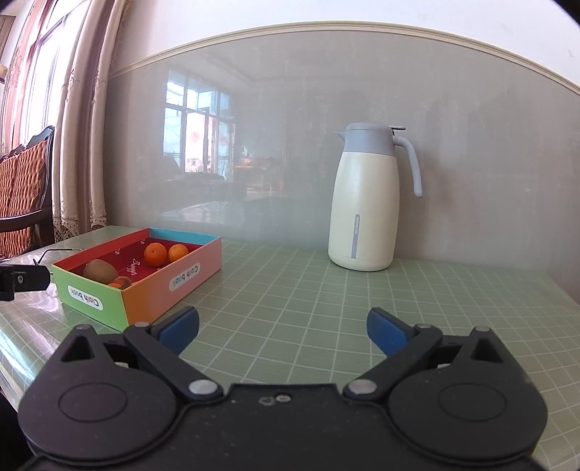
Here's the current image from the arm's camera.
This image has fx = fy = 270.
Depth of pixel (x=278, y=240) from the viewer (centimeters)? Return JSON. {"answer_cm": 65.6}
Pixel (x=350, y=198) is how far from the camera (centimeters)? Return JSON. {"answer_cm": 45.9}
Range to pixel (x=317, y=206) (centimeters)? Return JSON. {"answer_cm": 61.0}
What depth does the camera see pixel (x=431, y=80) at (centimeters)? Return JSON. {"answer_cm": 45.7}
